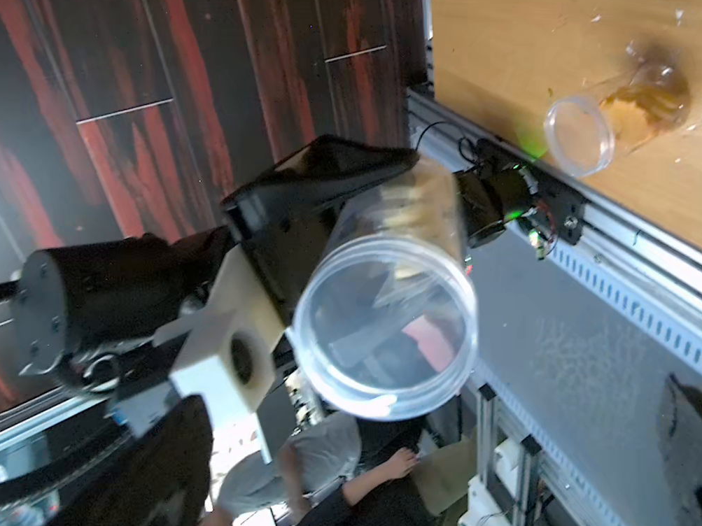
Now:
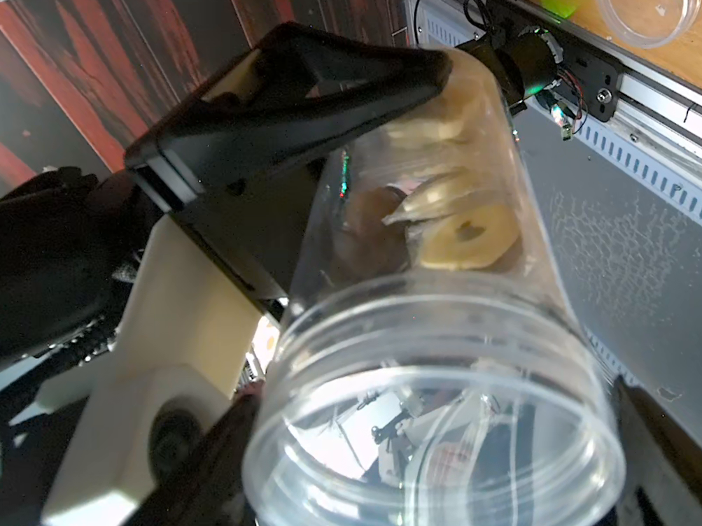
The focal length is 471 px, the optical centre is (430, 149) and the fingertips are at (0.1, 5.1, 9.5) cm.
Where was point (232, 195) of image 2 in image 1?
[282, 231]
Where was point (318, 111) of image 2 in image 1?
[341, 176]
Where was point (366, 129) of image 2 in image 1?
[367, 188]
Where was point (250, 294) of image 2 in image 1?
[280, 307]
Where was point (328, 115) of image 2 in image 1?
[347, 178]
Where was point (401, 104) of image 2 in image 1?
[388, 174]
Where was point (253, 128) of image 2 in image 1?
[304, 184]
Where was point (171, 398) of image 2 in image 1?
[240, 330]
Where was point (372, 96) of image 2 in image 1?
[372, 169]
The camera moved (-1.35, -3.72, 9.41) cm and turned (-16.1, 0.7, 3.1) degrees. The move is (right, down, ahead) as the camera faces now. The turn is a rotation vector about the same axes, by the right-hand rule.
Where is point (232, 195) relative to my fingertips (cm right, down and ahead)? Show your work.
Same point in image 1: (282, 231)
Lens distortion: small
Corrected for the turn = (282, 231) rotated by (16.1, -0.7, -3.1) degrees = (278, 106)
Disparity in y = 106 − 195 = -89 px
Pixels from centre = 106 − 149 = -43 px
Depth = (focal length × move down − pixels from centre × move ahead) / disparity = (471 × (-3.72) − (-43) × 9.41) / (-89) = (-1752.12 − (-404.63)) / (-89) = -1347.49 / (-89) = 15.1 cm
Right of the camera = (x − centre x) × depth / focal length = (232 − 430) × 15.1 / 471 = -6.3 cm
Down from the camera = (y − centre y) × depth / focal length = (195 − 149) × 15.1 / 471 = 1.5 cm
From the fingertips = (right, down, depth) − fingertips = (-6.3, 1.5, 15.1) − (0.1, 5.1, 9.5) = (-6.4, -3.6, 5.6) cm
If I closed now, would that point be between the fingertips? no
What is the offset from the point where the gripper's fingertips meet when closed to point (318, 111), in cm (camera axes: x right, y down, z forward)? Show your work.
Same point in image 1: (341, 176)
Lens distortion: small, but non-square pixels can throw off triangulation
Estimated depth ≈ 13.3 cm
Right of the camera = (x − centre x) × depth / focal length = (318 − 430) × 13.3 / 471 = -3.2 cm
Down from the camera = (y − centre y) × depth / focal length = (111 − 149) × 13.3 / 471 = -1.1 cm
From the fingertips = (right, down, depth) − fingertips = (-3.2, -1.1, 13.3) − (0.1, 5.1, 9.5) = (-3.3, -6.2, 3.8) cm
If I closed now, would that point be between the fingertips? no
